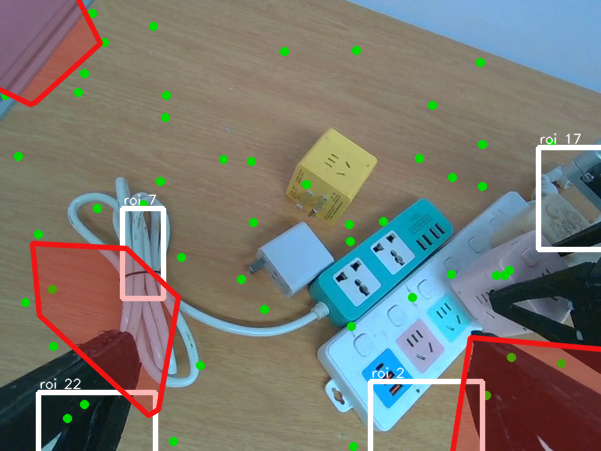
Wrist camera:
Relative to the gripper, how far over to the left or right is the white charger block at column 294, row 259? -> left 7 mm
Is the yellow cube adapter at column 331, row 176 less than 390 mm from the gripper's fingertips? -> yes
